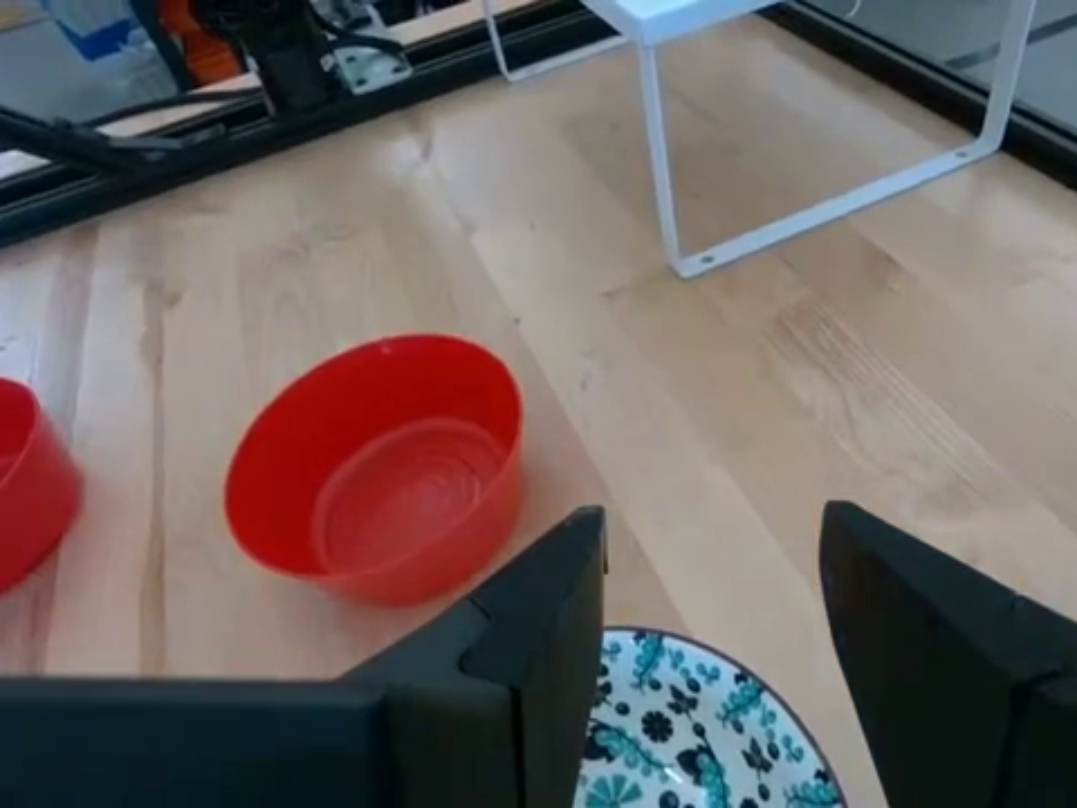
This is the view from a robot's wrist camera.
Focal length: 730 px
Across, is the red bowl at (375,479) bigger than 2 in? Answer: Yes
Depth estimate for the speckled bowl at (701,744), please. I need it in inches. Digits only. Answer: 8.1
